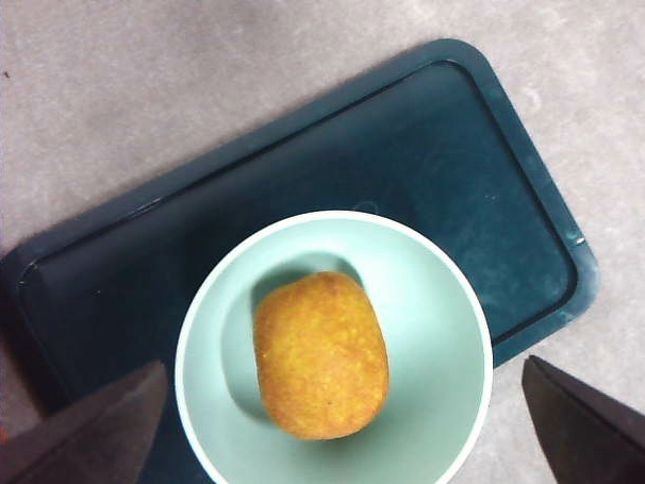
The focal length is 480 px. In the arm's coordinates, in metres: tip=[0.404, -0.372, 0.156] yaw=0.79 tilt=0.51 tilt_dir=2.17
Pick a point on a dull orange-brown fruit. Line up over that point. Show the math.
Dull orange-brown fruit: pixel (319, 356)
Going straight down, the gripper lands at: (330, 355)
Error right in the image ≈ -0.004 m
Error up in the image ≈ -0.001 m
Image right, in the arm's axes = (cos(yaw), sin(yaw)) = (cos(0.79), sin(0.79)) = (0.704, 0.710)
Image up, in the arm's axes = (-sin(yaw), cos(yaw)) = (-0.710, 0.704)
Move = error right × image right + error up × image up = -0.004 × (0.704, 0.710) + (-0.001) × (-0.710, 0.704) = (-0.002, -0.004) m
Target = tip + move = (0.404, -0.372) + (-0.002, -0.004) = (0.402, -0.376) m
Distance to move = √((-0.002)² + (-0.004)²) = 0.004 m
Lined up before the move (within 0.02 m)? 0.004 < 0.02, so yes
